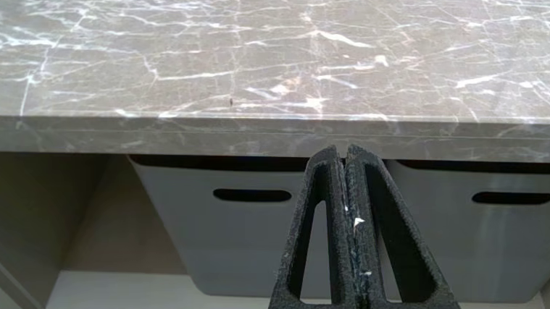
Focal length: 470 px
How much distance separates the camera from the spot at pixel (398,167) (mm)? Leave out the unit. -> 442
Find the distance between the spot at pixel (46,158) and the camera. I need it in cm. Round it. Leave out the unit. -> 69
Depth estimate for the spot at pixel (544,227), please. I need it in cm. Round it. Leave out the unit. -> 49
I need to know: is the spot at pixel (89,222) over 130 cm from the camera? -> No
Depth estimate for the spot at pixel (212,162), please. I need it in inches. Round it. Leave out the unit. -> 18
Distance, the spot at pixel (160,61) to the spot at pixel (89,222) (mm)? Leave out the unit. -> 516
